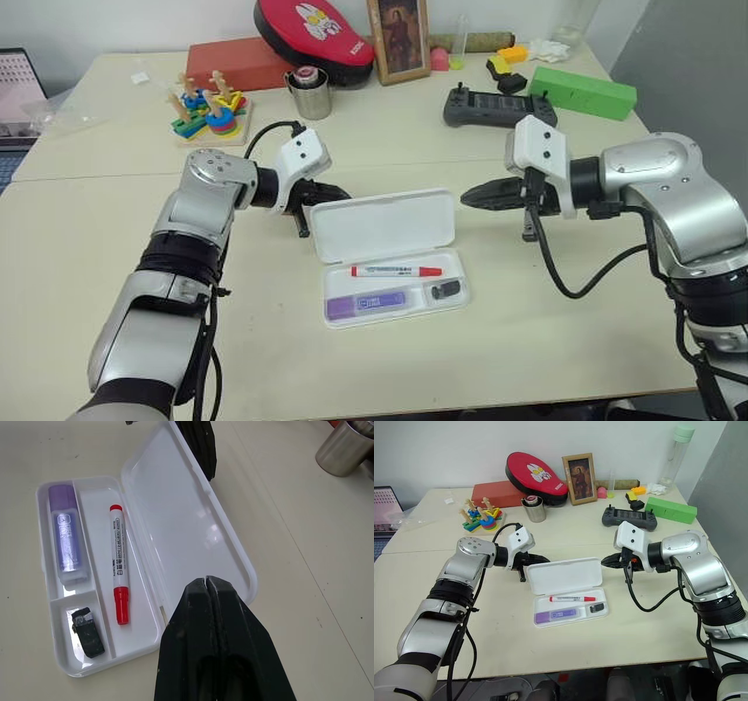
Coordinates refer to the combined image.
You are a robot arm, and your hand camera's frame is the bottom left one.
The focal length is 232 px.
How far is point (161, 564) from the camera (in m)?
0.23
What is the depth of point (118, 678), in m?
0.19
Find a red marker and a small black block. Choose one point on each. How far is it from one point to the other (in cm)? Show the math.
Red marker: at (118, 573), depth ≈ 21.7 cm
Small black block: at (87, 632), depth ≈ 18.6 cm
Difference in the image plane ≈ 5.0 cm
Depth difference = 21.7 - 18.6 = 3.1 cm
Total distance = √(difference in the image plane² + depth difference²) = √(5.0² + 3.1²) = 5.9 cm
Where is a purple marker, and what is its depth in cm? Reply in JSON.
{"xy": [67, 532], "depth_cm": 22.4}
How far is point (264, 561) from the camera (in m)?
0.28
